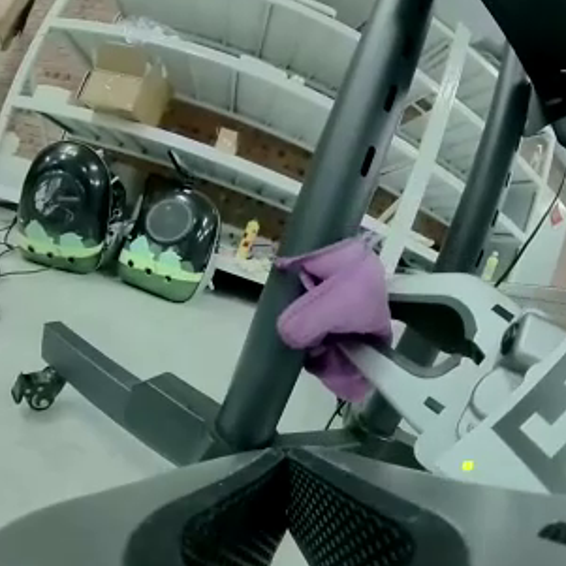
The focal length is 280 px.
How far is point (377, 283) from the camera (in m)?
0.170
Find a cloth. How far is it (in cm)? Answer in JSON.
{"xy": [335, 311], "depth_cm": 16.4}
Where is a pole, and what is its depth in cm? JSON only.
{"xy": [335, 177], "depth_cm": 17.3}
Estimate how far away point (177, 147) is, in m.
1.040
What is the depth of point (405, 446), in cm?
32.4
